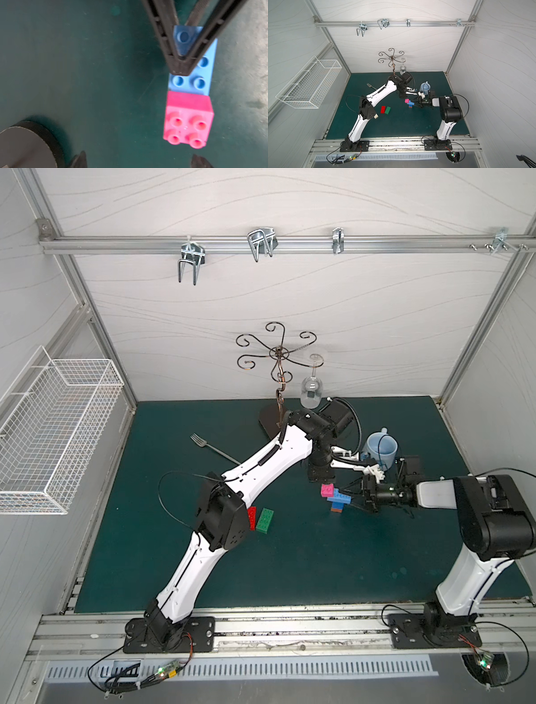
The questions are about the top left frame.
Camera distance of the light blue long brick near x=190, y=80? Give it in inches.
5.0 in

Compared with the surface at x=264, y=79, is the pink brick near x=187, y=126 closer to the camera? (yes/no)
yes

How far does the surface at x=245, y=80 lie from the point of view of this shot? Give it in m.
0.191 m

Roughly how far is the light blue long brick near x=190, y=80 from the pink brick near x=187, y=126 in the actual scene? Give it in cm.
3.2 cm

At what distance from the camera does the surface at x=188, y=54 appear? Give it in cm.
11.3 cm

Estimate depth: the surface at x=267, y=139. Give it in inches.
8.0 in

